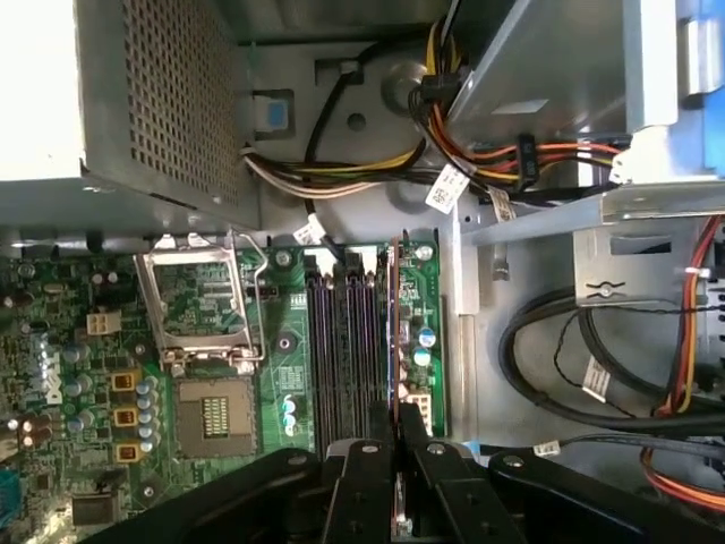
(1) What's the range from the camera to the motherboard @ (x=283, y=362) in millimetres?
Solution: about 231 millimetres
(2) Answer this for the image: the surface at (x=372, y=270) closer to the camera than the surface at (x=1, y=150)? (Y/N)
Solution: N
(3) What's the depth of the surface at (x=449, y=256) in this frame in millimetres?
Solution: about 238 millimetres
(4) Please tell me the depth of the surface at (x=657, y=294) as seen from the camera. [millimetres]
Solution: about 187 millimetres
(5) How far does the surface at (x=644, y=303) lie from the point of view of this shot in millimetres?
Solution: about 186 millimetres
(6) For this image, determine the depth of the surface at (x=116, y=333). [millimetres]
Solution: about 230 millimetres
